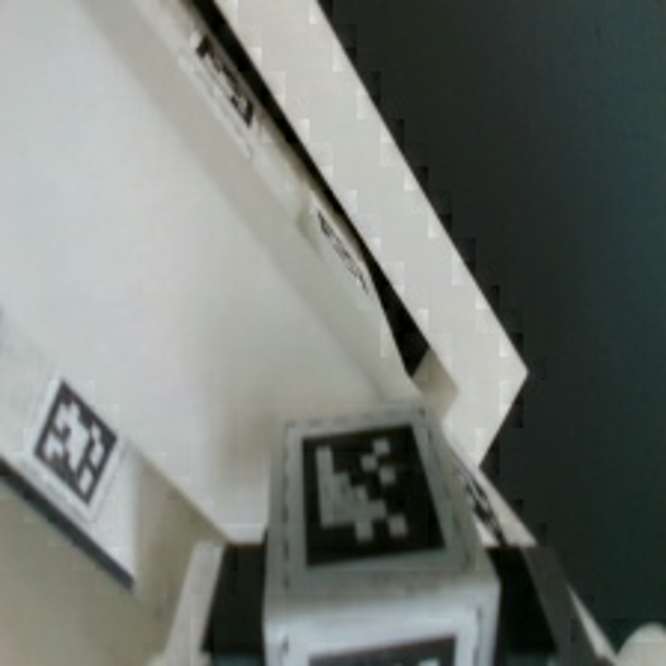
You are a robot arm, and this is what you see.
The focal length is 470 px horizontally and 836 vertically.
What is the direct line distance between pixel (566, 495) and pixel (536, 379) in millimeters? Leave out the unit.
43
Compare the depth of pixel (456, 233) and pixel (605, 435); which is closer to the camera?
pixel (456, 233)
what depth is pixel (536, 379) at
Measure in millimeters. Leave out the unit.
218
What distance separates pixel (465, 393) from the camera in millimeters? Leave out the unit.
178
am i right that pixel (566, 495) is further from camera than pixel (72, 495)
Yes
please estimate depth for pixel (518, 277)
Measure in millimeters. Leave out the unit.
206
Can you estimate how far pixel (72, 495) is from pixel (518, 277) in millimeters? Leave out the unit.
178
